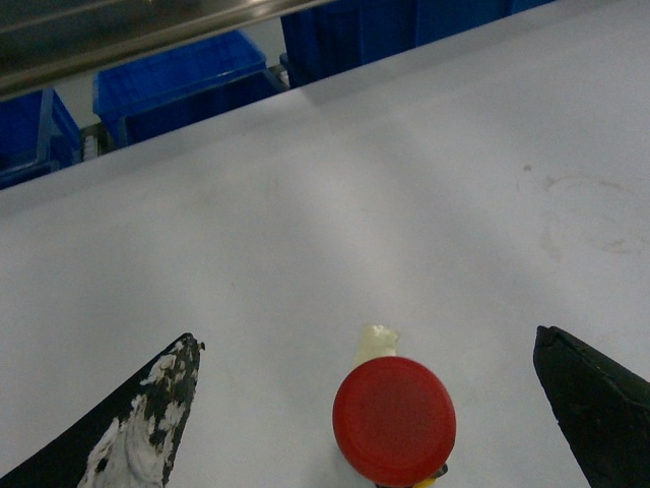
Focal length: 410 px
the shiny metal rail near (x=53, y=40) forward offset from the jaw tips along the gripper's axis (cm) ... 18
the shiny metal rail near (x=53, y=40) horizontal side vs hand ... left
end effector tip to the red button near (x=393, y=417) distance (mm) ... 32
